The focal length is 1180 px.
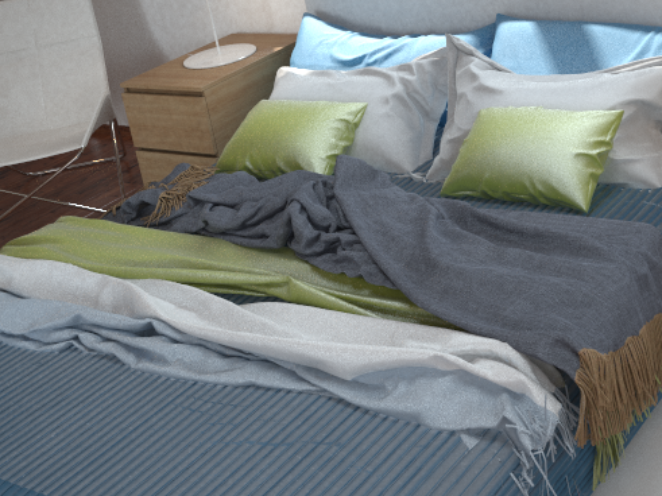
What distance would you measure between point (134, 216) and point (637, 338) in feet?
5.67

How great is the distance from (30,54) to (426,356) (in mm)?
3084

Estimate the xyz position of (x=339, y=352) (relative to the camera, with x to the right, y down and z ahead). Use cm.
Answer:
(2, 21, 252)

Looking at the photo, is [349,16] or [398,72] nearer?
[398,72]

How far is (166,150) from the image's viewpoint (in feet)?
14.7

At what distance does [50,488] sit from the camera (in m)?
2.51

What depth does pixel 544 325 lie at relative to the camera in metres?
2.40

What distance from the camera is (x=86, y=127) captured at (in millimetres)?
4824

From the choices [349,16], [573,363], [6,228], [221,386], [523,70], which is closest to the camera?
[573,363]

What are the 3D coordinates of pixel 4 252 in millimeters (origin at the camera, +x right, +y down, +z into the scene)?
(-905, 0, 3470)

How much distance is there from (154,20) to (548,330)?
3.21 m

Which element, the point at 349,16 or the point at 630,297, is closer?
the point at 630,297

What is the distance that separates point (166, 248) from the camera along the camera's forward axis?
330 centimetres

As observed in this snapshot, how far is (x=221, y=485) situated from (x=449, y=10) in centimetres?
219

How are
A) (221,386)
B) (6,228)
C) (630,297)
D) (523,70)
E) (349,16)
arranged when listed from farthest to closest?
(6,228) → (349,16) → (523,70) → (221,386) → (630,297)

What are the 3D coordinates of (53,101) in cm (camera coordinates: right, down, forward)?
(-113, -60, 493)

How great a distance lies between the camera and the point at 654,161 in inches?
125

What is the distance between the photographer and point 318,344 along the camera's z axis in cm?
256

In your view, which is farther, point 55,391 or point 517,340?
point 55,391

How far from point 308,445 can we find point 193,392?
39cm

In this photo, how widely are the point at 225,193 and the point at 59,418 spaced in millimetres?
864

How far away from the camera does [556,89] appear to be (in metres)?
3.31

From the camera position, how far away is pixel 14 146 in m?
4.84
